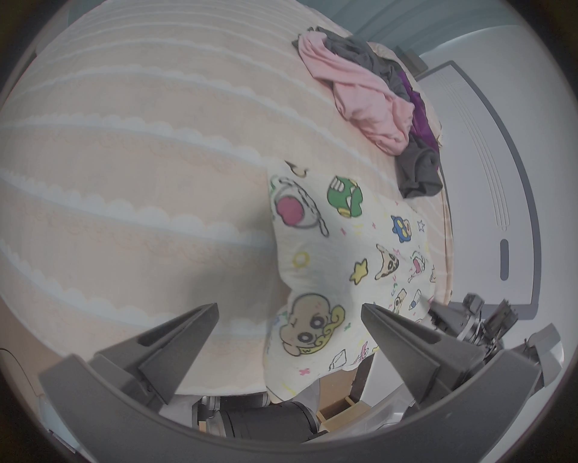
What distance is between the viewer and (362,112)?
0.192 m

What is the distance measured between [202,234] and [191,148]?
0.075 meters

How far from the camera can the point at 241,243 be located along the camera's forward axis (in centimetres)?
12.5

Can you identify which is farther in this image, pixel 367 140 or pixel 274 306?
pixel 367 140

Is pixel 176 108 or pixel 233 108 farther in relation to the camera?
pixel 233 108

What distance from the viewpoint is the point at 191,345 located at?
60 mm

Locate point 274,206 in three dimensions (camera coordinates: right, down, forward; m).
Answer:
(-0.012, -0.021, 0.132)

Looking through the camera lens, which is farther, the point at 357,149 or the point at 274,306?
the point at 357,149

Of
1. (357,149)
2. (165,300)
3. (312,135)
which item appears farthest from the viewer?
(357,149)

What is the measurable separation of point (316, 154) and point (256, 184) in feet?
0.287

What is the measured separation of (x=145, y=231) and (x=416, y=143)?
47.5 cm

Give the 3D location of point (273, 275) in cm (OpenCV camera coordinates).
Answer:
(-1.3, 3.9, 13.5)

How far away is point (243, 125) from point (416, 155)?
0.298 metres

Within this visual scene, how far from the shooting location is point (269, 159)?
0.474 feet

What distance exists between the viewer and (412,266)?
19.7cm

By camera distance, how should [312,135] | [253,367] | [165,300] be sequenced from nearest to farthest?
[165,300], [253,367], [312,135]

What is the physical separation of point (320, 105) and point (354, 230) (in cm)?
19.1

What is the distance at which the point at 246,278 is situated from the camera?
12.4cm

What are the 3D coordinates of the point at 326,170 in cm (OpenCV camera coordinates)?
(4.5, -7.3, 17.8)

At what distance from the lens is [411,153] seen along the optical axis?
237mm

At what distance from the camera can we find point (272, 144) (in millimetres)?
147

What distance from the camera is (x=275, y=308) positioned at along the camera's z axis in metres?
0.133

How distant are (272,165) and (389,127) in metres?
0.233
